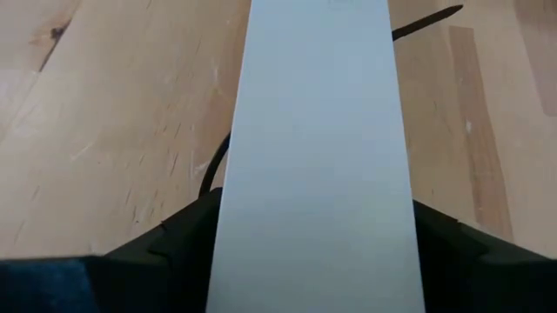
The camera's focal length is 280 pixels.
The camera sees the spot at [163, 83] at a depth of 14.4 centimeters.
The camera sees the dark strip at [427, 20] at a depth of 16.5 centimeters.
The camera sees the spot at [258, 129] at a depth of 8.1 centimeters.
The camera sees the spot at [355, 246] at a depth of 6.9 centimeters.
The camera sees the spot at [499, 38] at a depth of 16.1 centimeters.
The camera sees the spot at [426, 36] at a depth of 16.0 centimeters.
